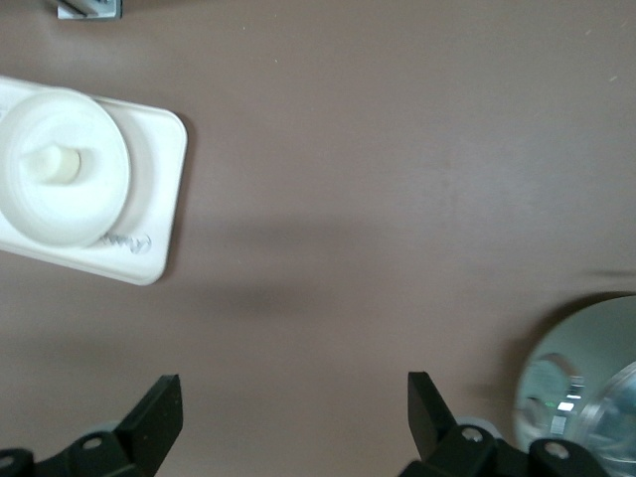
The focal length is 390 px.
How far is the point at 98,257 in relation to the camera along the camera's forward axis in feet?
1.631

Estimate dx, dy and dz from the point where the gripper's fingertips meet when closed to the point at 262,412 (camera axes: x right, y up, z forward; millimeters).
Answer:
(-62, -160, 322)

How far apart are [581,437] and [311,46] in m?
0.480

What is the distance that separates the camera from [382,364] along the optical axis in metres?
0.459

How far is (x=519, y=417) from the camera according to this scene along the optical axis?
377 mm

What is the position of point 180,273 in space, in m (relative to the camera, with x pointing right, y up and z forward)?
(-0.178, -0.043, 0.486)

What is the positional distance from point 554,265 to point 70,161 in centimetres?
58.1

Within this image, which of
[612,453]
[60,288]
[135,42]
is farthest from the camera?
[60,288]

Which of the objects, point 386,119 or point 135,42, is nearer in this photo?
point 386,119

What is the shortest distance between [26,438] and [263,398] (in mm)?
355

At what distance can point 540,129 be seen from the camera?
1.354 feet

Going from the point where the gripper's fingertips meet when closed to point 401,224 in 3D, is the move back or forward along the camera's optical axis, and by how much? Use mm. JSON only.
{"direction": "forward", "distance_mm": 278}

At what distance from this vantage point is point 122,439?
0.112m

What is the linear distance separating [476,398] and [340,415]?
6.40 inches

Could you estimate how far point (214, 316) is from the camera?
1.590 ft

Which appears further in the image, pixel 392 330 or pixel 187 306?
pixel 187 306

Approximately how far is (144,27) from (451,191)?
1.373ft

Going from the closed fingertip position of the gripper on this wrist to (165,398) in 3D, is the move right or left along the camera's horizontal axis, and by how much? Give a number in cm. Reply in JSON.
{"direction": "left", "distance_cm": 4.3}

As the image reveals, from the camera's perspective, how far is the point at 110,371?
1.675ft

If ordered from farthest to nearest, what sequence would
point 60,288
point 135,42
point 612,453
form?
point 60,288 → point 135,42 → point 612,453

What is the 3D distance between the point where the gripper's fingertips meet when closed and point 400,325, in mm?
309

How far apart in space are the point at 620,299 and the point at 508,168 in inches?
6.95

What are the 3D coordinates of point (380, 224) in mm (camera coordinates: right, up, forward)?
(69, 18, 446)

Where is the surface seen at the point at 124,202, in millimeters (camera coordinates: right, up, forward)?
(-247, 48, 483)

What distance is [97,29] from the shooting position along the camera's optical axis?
475mm

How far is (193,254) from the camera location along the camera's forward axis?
1.581ft

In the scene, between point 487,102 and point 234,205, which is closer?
point 487,102
